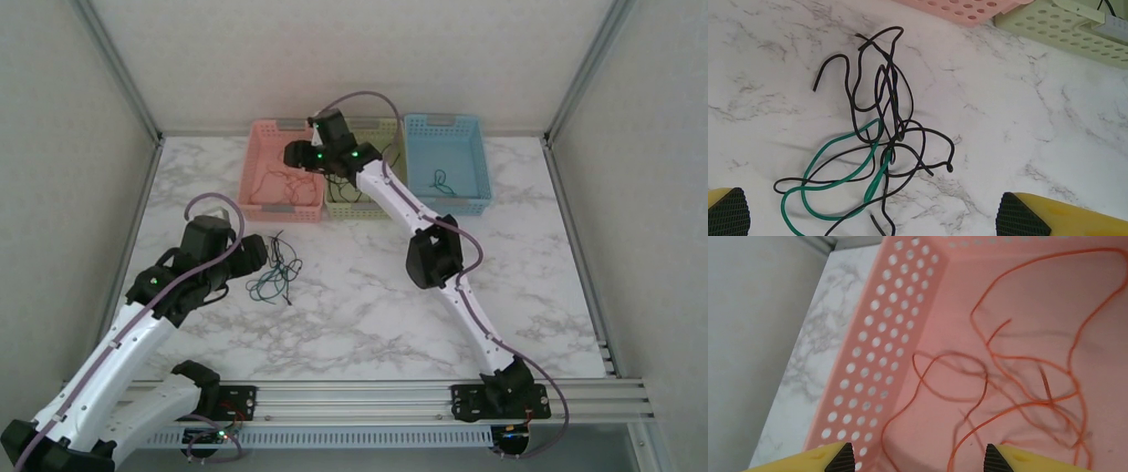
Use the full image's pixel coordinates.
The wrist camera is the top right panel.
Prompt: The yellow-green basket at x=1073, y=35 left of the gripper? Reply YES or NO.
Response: NO.

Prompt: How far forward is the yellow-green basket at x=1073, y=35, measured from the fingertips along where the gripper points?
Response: 26.2 cm.

